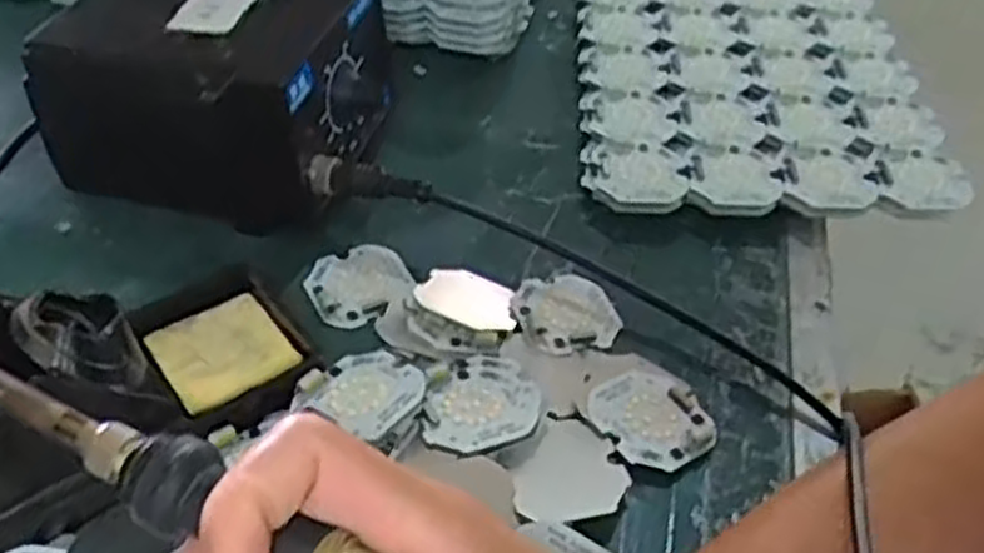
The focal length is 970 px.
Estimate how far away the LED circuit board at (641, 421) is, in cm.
40.2
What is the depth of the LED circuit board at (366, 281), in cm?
45.6
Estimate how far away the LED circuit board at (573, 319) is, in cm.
44.5
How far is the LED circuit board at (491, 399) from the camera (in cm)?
38.8
